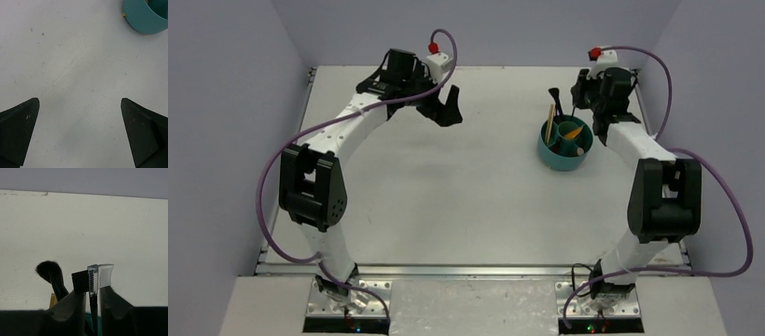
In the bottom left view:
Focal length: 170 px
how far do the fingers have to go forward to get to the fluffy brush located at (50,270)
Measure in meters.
That'd be 0.025 m.
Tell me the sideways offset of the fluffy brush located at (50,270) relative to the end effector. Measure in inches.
About 1.8 in to the left.
